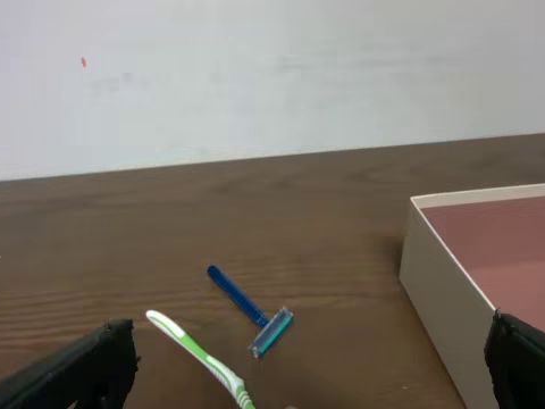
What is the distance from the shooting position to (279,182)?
21.27 inches

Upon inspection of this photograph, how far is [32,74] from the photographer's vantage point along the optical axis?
1.745 feet

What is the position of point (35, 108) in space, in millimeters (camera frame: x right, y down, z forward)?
(-337, -137, 555)

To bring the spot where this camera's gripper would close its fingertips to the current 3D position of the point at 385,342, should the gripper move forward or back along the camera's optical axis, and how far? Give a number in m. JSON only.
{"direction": "forward", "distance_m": 0.195}

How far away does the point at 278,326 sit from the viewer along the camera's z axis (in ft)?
0.99

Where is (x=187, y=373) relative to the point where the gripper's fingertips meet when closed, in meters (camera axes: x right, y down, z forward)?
(-0.071, 0.093, 0.189)

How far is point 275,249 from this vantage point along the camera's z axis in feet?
1.33

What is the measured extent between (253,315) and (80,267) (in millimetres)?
206

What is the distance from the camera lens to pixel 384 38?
0.54 metres

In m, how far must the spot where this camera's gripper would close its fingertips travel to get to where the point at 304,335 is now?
0.22

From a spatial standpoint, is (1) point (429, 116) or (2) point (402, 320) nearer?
(2) point (402, 320)

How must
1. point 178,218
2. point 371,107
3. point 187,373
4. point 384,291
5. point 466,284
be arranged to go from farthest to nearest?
point 371,107 > point 178,218 > point 384,291 > point 187,373 > point 466,284

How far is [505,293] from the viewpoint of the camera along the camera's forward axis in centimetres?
32.0

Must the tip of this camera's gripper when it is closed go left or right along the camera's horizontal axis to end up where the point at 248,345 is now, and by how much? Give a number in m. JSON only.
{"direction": "left", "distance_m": 0.027}

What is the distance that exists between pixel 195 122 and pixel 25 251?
28.1cm

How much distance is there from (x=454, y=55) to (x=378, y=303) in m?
0.44

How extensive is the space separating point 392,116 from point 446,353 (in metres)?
0.43

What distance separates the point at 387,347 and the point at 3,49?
0.59 metres

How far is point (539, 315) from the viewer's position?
294 mm

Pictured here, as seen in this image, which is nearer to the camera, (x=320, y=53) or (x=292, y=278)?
(x=292, y=278)

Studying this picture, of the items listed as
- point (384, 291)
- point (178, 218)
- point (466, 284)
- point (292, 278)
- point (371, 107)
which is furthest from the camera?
point (371, 107)

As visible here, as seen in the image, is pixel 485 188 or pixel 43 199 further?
pixel 43 199

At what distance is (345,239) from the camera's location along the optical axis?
412 mm

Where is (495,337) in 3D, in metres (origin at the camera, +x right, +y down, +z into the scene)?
(0.050, 0.030, 0.078)

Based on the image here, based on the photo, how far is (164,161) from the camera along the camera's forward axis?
0.61 meters

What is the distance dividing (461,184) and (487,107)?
0.676 ft

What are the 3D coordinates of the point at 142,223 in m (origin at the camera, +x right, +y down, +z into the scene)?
(-0.159, 0.023, 0.472)
